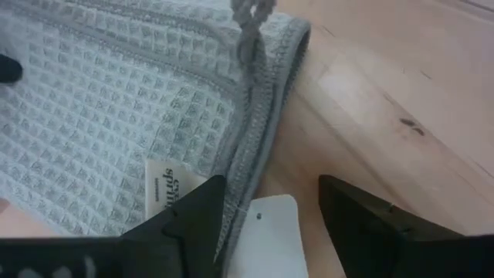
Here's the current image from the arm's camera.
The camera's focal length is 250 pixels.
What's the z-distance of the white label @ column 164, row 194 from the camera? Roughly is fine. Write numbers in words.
Ten centimetres.
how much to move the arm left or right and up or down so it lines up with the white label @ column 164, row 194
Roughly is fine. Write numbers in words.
Five centimetres to the left, zero centimetres down.
